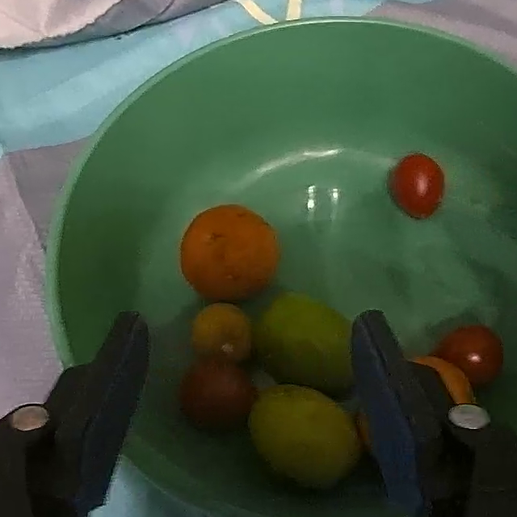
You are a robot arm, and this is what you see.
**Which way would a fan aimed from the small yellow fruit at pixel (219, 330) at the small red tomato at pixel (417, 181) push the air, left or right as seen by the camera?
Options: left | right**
right

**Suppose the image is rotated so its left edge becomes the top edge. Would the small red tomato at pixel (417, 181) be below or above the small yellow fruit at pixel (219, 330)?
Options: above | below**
below

